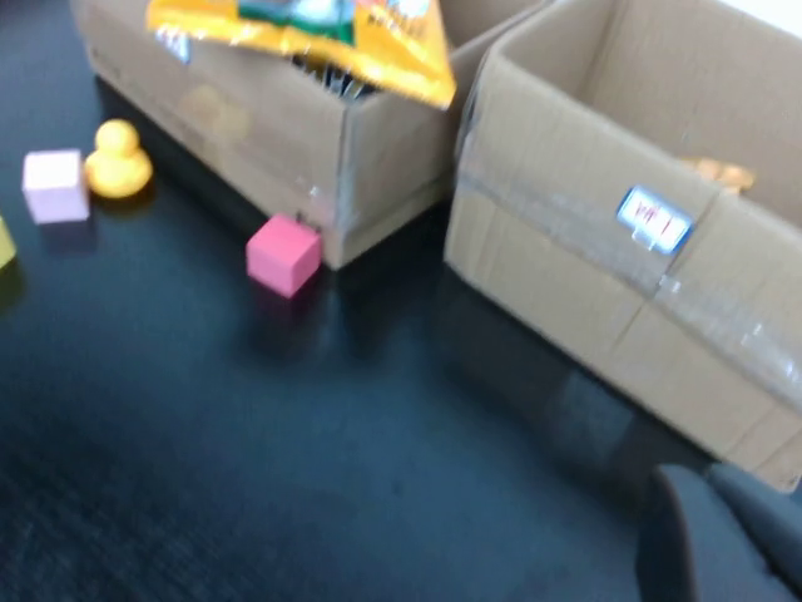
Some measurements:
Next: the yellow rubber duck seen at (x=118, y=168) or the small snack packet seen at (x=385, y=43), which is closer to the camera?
small snack packet

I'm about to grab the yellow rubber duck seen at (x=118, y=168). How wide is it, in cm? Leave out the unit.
4.4

